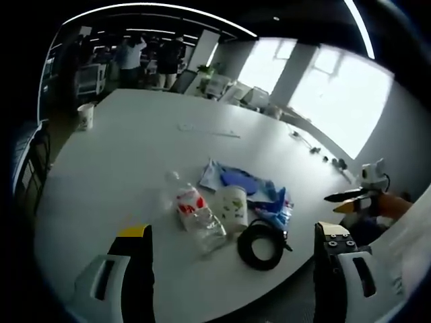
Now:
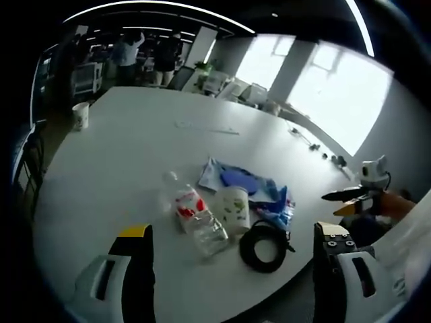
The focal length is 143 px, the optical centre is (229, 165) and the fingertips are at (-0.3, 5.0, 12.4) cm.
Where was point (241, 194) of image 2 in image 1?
[239, 194]
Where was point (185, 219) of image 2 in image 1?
[185, 216]
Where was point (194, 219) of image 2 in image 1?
[193, 216]
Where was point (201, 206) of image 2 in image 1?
[201, 204]
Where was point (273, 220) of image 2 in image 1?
[270, 219]
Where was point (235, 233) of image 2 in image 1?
[233, 230]
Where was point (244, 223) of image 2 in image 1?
[242, 220]
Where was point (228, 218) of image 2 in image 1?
[227, 216]
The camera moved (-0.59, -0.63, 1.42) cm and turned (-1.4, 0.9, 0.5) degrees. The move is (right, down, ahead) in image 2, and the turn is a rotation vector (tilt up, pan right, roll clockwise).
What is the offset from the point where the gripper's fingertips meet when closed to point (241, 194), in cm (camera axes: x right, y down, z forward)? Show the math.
In image 1: (239, 194)
Lens distortion: small
With the camera's turn undone = (239, 194) rotated by (1.4, -0.9, -0.5) degrees = (237, 190)
Parallax in x = 237 − 241 = -4 px, too small to triangulate
Depth by eye ≈ 27.2 cm
Right of the camera = (x − centre x) × depth / focal length = (241 − 229) × 27.2 / 143 = 2.3 cm
Down from the camera = (y − centre y) × depth / focal length = (194 − 165) × 27.2 / 143 = 5.5 cm
From the fingertips = (right, down, depth) − fingertips = (2.3, 5.5, 27.2) − (-0.3, 5.0, 12.4) = (2.6, 0.5, 14.8) cm
If I closed now, would that point be between the fingertips? no
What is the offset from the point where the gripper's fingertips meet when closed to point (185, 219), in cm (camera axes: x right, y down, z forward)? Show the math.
In image 1: (185, 216)
Lens distortion: small
With the camera's turn undone = (185, 216) rotated by (1.4, -0.9, -0.5) degrees = (183, 213)
Parallax in y = 213 − 219 = -6 px, too small to triangulate
Depth by eye ≈ 21.0 cm
Right of the camera ≈ -7.0 cm
Down from the camera ≈ 8.6 cm
From the fingertips = (right, down, depth) − fingertips = (-7.0, 8.6, 21.0) − (-0.3, 5.0, 12.4) = (-6.7, 3.6, 8.6) cm
If I closed now, would that point be between the fingertips? no
